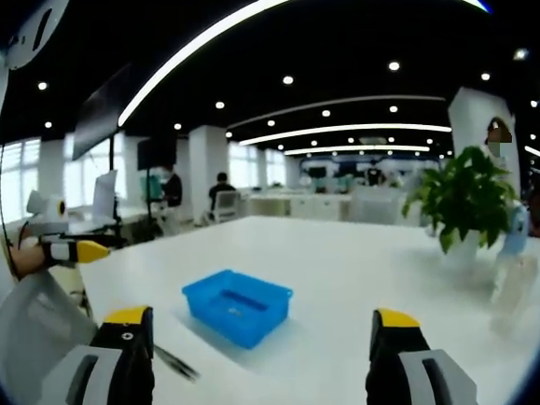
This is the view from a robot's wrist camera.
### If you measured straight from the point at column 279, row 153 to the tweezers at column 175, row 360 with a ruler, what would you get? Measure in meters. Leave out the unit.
5.30

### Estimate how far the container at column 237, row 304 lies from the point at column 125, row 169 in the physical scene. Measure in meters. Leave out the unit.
4.19

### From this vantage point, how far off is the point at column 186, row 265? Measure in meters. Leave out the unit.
0.54

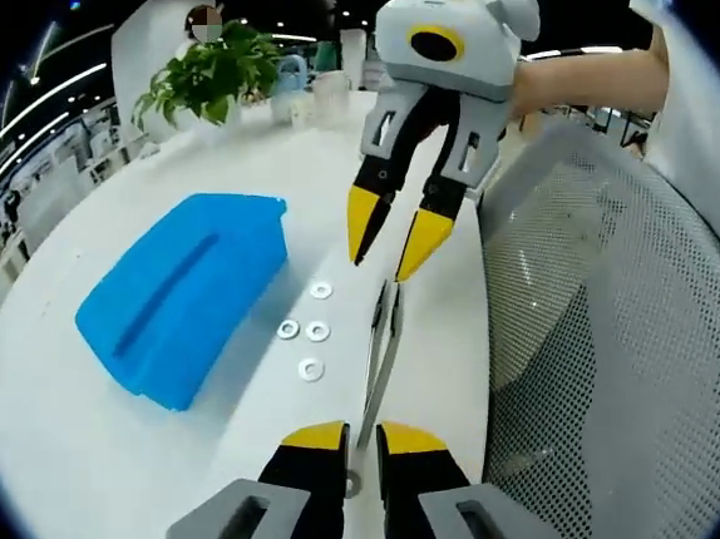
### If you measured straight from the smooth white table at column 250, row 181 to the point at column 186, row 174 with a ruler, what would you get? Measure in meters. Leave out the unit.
0.20

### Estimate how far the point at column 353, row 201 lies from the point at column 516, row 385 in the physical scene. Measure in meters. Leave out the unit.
0.16

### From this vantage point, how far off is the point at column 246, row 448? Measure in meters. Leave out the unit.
0.11

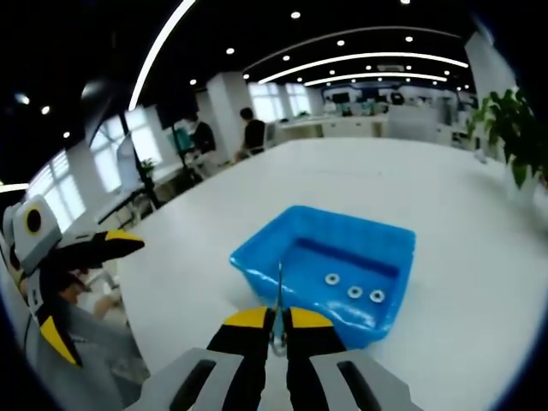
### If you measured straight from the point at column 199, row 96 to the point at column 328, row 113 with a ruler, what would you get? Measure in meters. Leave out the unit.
3.51

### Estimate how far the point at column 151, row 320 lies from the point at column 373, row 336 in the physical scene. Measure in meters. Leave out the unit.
0.27

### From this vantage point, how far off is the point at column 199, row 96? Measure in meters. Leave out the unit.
3.28

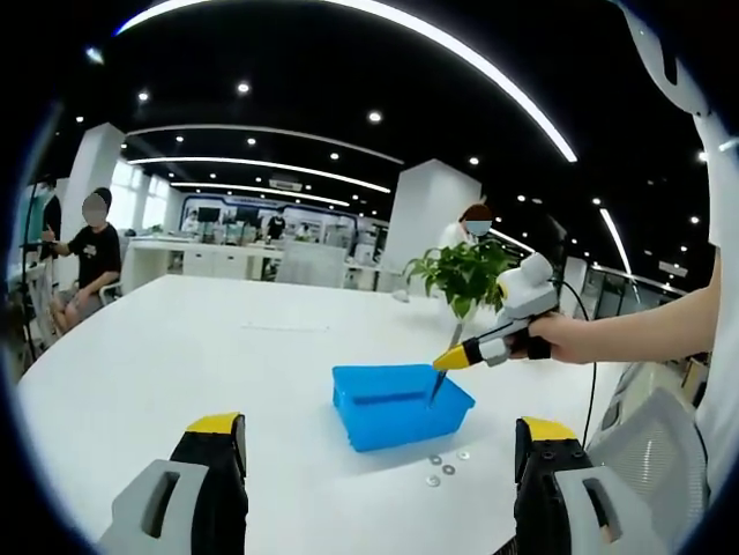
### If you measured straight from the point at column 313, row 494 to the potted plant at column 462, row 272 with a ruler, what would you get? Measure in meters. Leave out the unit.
0.69

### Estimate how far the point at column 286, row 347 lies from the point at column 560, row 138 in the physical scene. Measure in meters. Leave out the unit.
2.47

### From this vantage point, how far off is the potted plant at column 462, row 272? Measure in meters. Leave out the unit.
0.73

